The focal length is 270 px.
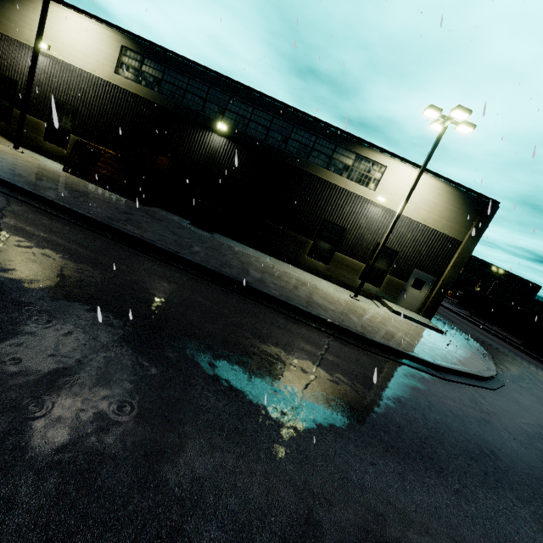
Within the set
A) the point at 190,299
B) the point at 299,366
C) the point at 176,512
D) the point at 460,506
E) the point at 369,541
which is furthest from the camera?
the point at 190,299

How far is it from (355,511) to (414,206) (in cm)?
1595

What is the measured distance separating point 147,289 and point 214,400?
127 inches

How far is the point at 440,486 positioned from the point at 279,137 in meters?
15.8

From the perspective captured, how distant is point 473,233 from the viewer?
3107mm

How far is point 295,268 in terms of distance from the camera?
16.4 m

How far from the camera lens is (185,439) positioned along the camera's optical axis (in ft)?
9.81

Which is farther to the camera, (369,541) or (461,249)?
(461,249)

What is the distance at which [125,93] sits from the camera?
15258 millimetres

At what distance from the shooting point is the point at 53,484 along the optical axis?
2.16 metres

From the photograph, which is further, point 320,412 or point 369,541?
point 320,412

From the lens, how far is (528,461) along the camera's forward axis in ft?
19.7

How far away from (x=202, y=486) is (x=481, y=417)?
8.07 m

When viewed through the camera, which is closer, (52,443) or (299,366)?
(52,443)

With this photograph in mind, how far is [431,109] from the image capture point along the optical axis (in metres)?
12.8

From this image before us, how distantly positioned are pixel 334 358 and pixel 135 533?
5.32 m

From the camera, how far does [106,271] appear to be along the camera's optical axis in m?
5.94

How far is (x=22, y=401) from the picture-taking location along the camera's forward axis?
2.65m

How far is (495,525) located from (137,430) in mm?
5010

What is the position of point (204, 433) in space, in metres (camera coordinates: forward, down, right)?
(3.17, 1.89, -0.78)

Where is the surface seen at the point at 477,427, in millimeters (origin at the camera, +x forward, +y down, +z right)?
(6570, 3768, 4979)

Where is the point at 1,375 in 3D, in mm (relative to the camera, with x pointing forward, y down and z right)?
(2809, 1075, -2795)

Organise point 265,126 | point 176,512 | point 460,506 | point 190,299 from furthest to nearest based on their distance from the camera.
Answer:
1. point 265,126
2. point 190,299
3. point 460,506
4. point 176,512
